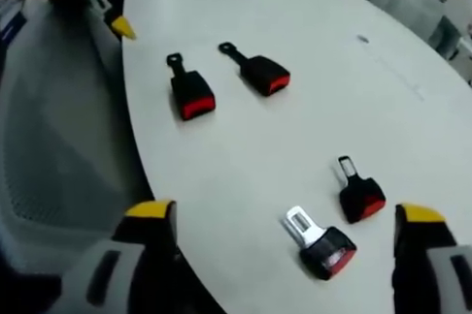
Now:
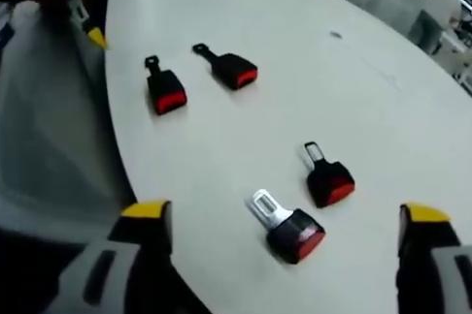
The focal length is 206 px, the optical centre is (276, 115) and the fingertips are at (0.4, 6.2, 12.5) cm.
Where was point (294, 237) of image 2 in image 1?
[327, 254]
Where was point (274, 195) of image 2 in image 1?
[308, 212]
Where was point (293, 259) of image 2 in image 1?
[325, 275]
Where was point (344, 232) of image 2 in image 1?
[374, 247]
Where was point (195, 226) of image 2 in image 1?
[223, 239]
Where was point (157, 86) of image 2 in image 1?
[182, 89]
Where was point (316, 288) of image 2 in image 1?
[342, 301]
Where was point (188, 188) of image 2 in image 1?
[217, 201]
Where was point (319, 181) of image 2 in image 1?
[352, 198]
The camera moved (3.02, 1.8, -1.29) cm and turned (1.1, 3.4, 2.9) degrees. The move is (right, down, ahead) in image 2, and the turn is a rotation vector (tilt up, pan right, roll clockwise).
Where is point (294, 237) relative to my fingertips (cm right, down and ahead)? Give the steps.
Match in image 1: (327, 254)
Lens distortion: too large to triangulate
Depth ~ 17.6 cm
Right of the camera ~ 1.7 cm
Down from the camera ~ 11.9 cm
From the fingertips = (right, down, depth) - fingertips = (1.7, 11.9, 17.6) - (0.4, 6.2, 12.5) = (1.3, 5.7, 5.1) cm
Would closing now pinch that exact spot? no
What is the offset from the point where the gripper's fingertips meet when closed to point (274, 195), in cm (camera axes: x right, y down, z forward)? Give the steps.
Match in image 1: (308, 212)
Lens distortion: too large to triangulate
Depth ~ 22.7 cm
Right of the camera ~ -0.3 cm
Down from the camera ~ 9.3 cm
From the fingertips = (right, down, depth) - fingertips = (-0.3, 9.3, 22.7) - (0.4, 6.2, 12.5) = (-0.7, 3.1, 10.2) cm
Would closing now pinch that exact spot? no
